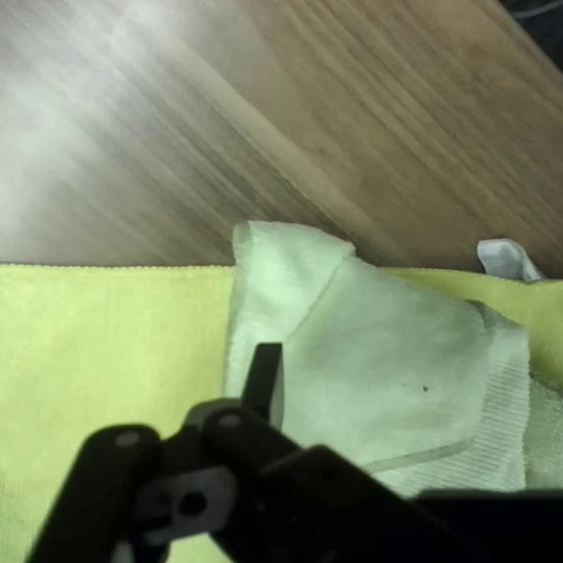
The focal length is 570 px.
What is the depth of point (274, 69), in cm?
23.2
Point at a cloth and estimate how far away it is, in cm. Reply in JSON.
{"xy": [406, 360], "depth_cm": 20.2}
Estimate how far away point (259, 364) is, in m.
0.141
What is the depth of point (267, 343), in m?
0.153
